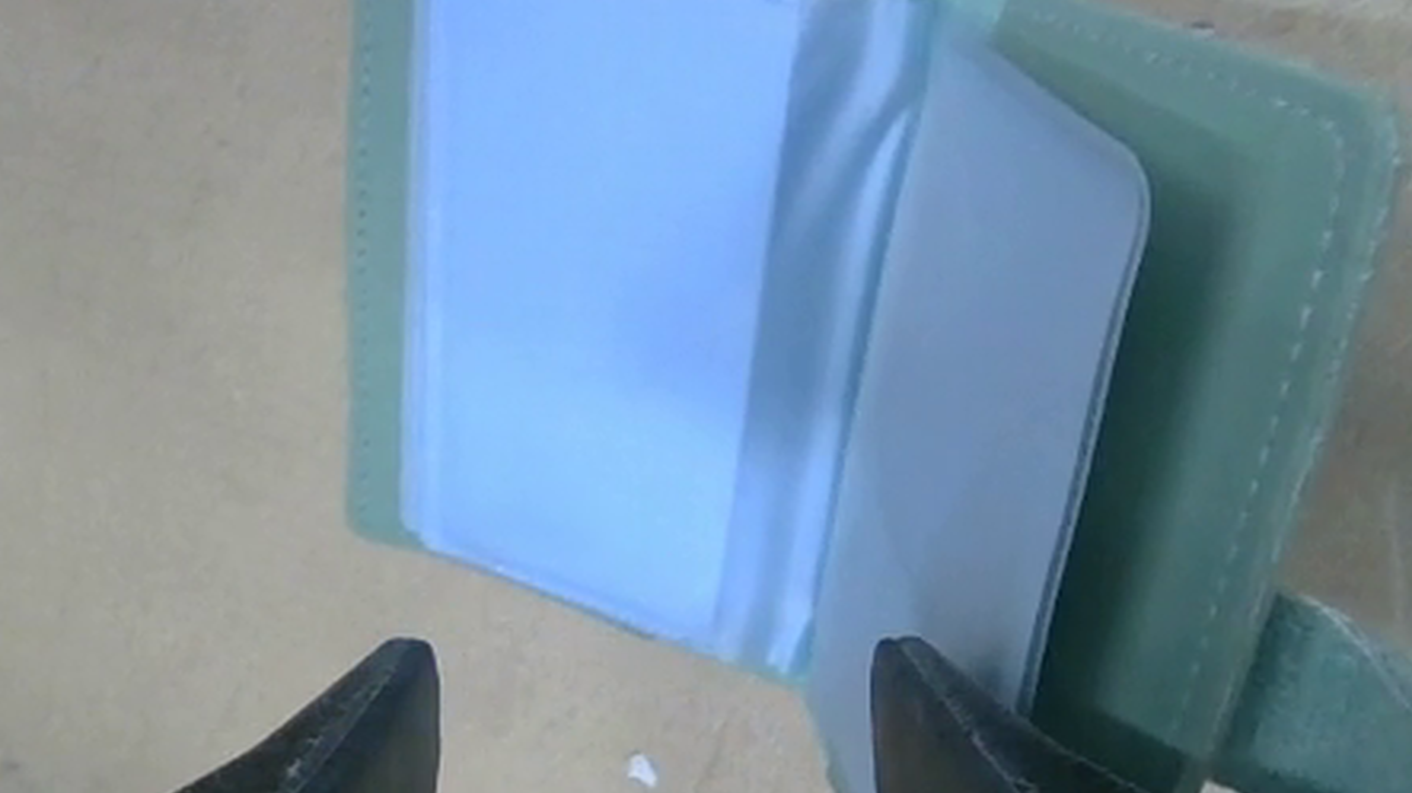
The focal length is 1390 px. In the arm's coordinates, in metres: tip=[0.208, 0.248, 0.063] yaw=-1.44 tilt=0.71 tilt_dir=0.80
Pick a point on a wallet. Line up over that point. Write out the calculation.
Wallet: pixel (871, 380)
Spot straight below the gripper: (823, 524)
Error right in the picture ≈ 0.008 m
Error up in the picture ≈ 0.022 m
Picture right, in the arm's axes = (cos(yaw), sin(yaw)) = (cos(-1.44), sin(-1.44)) = (0.130, -0.991)
Picture up, in the arm's axes = (-sin(yaw), cos(yaw)) = (0.991, 0.130)
Move = error right × picture right + error up × picture up = 0.008 × (0.130, -0.991) + 0.022 × (0.991, 0.130) = (0.023, -0.005) m
New position = tip + move = (0.208, 0.248) + (0.023, -0.005) = (0.231, 0.243) m
Length of the move = √(0.023² + (-0.005)²) = 0.024 m
Already lined up (within 0.02 m)? 0.024 ≥ 0.02, so no
